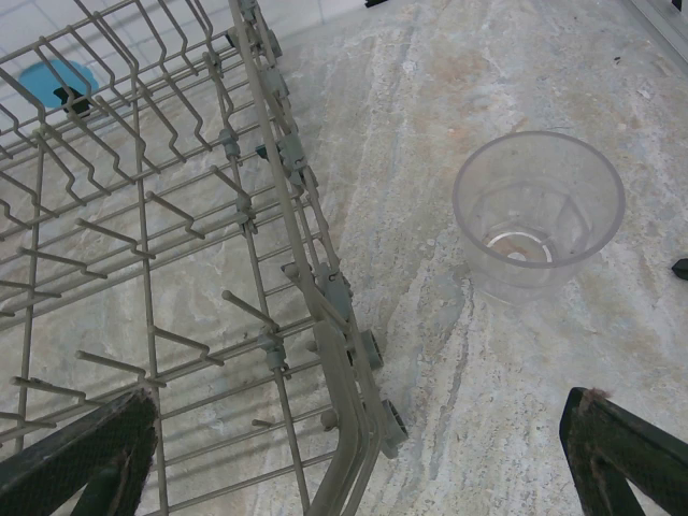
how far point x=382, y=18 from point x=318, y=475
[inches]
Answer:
Approximately 17.0 in.
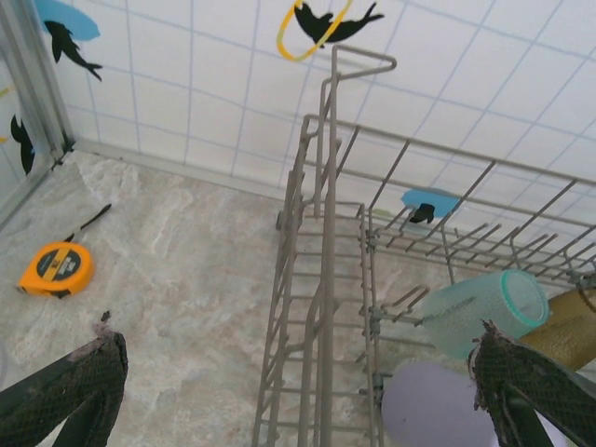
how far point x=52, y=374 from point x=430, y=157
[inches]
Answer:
Approximately 19.9 in.
